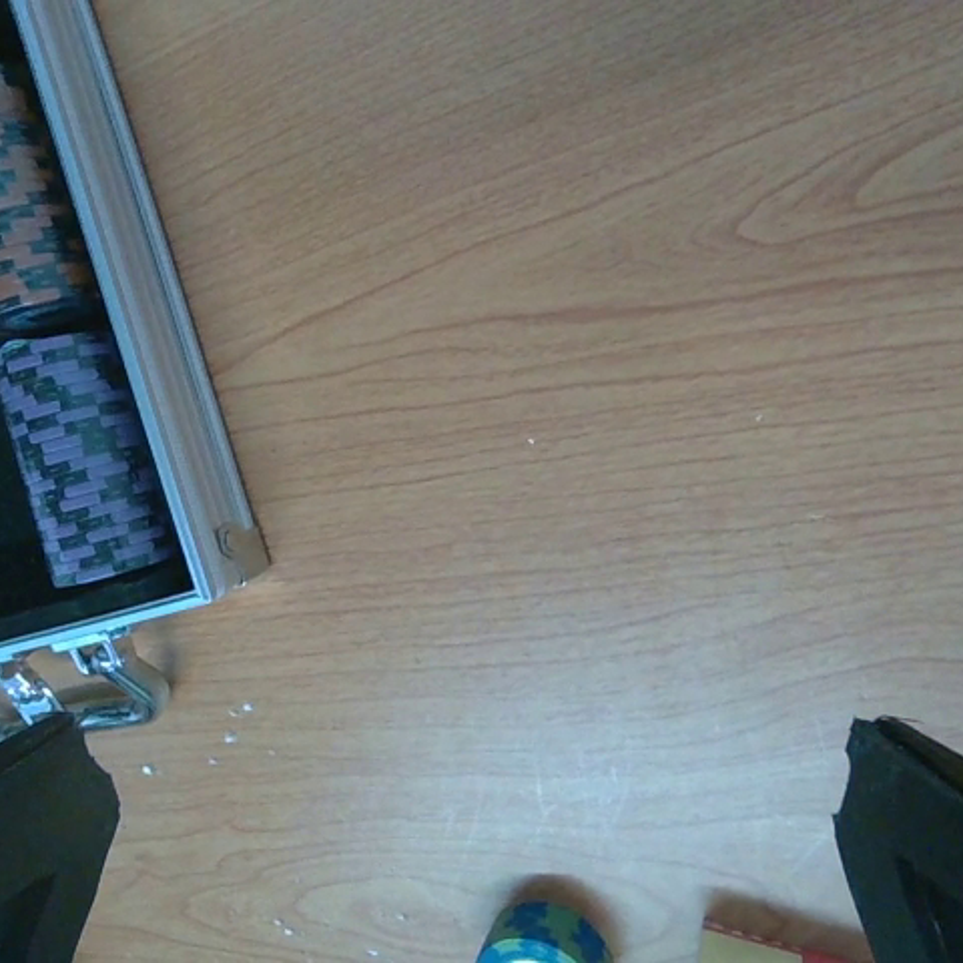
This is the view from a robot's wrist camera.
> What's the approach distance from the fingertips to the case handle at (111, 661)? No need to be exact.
~0.12 m
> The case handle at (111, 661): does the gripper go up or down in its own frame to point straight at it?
down
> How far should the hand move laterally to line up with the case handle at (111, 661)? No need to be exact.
left: 0.11 m
